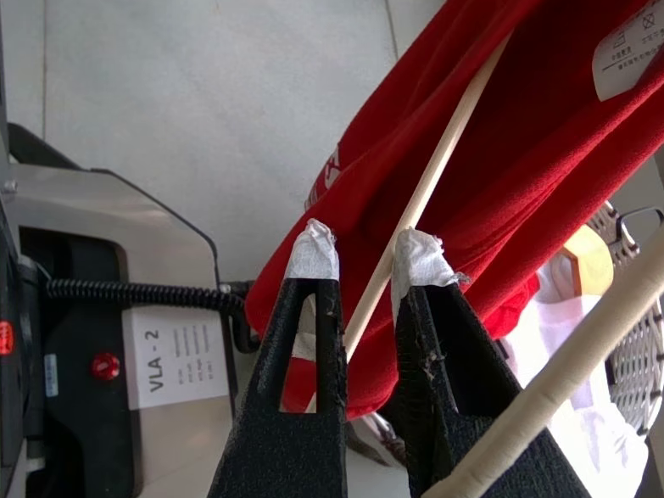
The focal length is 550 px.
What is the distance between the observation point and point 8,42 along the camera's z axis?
91.3cm

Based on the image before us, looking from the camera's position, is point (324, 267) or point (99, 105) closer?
point (324, 267)

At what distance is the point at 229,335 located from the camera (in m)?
0.58

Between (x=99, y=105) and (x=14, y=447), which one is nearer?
(x=14, y=447)

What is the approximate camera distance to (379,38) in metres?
1.04

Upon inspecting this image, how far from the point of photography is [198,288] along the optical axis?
571 mm

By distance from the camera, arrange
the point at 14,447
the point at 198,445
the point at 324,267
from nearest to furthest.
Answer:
1. the point at 324,267
2. the point at 14,447
3. the point at 198,445

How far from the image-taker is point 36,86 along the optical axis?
2.942 ft

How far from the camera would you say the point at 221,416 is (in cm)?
54.5

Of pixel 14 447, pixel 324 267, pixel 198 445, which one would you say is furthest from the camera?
pixel 198 445

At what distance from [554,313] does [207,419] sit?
0.37m

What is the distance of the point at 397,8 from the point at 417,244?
1069 millimetres

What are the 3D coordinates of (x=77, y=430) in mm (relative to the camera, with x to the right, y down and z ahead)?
(-251, 178, 527)

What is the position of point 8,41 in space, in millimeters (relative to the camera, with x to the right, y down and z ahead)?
(-545, -349, 914)

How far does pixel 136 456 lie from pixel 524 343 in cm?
38.7

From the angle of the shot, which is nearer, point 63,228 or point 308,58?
point 63,228

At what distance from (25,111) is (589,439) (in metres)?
0.91

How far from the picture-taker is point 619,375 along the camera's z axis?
0.58m

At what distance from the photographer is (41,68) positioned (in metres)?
0.91

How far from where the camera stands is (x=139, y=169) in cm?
88.1

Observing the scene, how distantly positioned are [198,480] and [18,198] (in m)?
0.35

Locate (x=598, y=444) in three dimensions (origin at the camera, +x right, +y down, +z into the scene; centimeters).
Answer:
(23.5, 17.2, 48.3)

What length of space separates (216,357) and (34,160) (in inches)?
12.31
